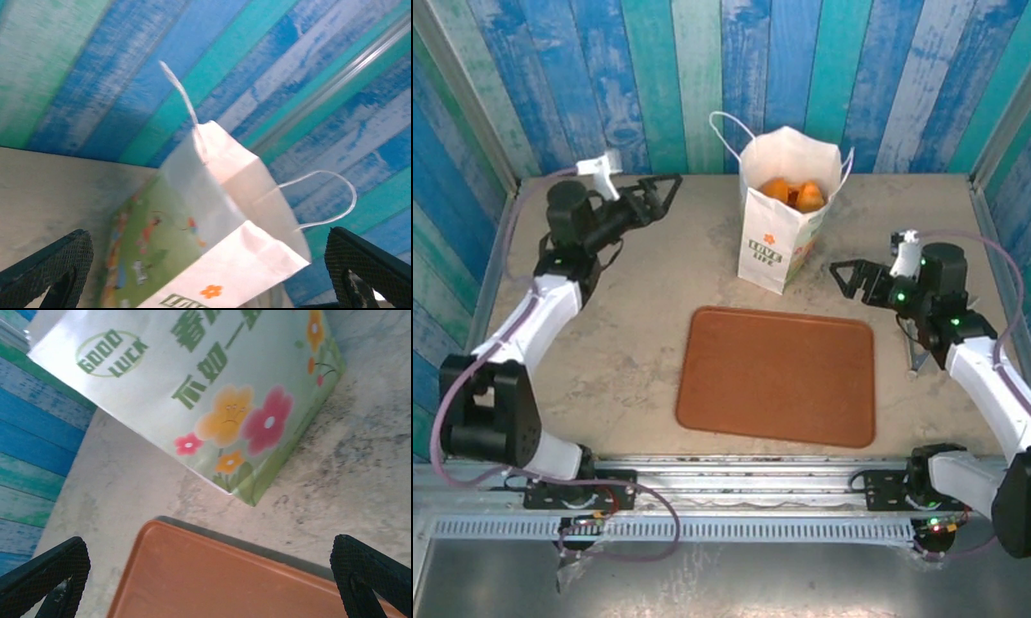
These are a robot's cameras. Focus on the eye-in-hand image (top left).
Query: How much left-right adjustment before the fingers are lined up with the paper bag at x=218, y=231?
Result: 1.0 centimeters to the right
